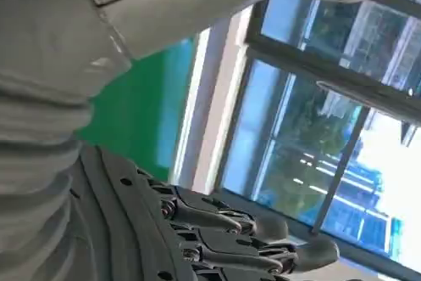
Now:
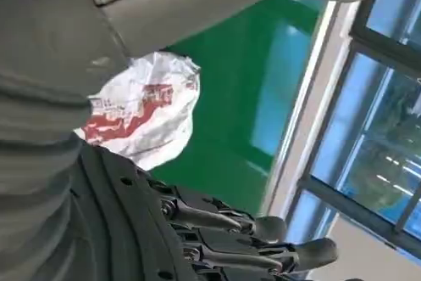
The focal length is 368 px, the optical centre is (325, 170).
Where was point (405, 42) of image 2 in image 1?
[303, 47]
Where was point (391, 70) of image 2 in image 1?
[293, 75]
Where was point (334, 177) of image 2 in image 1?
[248, 186]
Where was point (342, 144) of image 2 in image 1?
[254, 151]
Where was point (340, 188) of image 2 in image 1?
[256, 197]
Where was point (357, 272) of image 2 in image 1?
hidden
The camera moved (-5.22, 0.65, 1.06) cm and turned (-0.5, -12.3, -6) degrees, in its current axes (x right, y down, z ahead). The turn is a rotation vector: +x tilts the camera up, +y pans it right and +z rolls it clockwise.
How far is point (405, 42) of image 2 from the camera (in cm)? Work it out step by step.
In image 1: (303, 47)
Lens distortion: small
Without the rotation = (303, 47) rotated by (0.5, 12.3, 6) degrees = (396, 44)
Shift in x = 396 - 405 = -9 px, too small to triangulate
Estimated depth: about 278.3 cm
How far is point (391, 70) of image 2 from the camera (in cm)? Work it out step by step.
In image 1: (293, 75)
Lens distortion: small
Without the rotation = (293, 75) rotated by (0.5, 12.3, 6) degrees = (383, 72)
Shift in x = 383 - 391 = -8 px, too small to triangulate
Estimated depth: about 290.1 cm
